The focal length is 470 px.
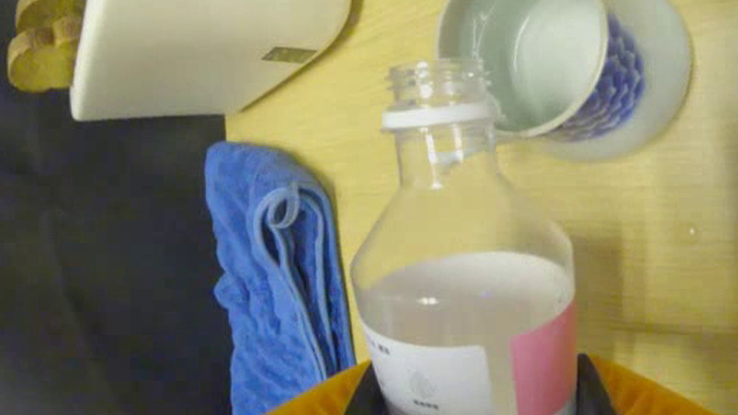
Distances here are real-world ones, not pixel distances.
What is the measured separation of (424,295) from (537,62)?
0.101 meters

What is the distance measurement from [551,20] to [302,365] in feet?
1.052

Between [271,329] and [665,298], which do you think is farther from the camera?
[271,329]

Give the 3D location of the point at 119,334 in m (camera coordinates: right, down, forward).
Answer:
(-0.241, 0.135, 0.369)

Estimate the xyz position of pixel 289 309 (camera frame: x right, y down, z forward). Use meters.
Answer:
(-0.058, 0.081, 0.310)

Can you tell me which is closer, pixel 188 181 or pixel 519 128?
pixel 519 128

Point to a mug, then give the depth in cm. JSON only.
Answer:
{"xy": [567, 42], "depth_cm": 12.8}

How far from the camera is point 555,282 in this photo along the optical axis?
0.094m

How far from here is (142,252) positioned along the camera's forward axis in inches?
15.29

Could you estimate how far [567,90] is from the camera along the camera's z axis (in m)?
0.132

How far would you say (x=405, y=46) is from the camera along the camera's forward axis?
0.797 feet

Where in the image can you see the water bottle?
[466,278]

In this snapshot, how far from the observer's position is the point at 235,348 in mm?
420

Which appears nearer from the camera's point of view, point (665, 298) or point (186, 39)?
point (665, 298)

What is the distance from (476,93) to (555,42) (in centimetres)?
6.2

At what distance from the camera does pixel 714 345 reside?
138 millimetres

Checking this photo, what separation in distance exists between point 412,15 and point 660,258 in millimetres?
192

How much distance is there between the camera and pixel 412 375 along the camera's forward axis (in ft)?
0.318

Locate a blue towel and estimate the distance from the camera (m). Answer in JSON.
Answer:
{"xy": [275, 278], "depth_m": 0.306}

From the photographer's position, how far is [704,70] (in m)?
0.126
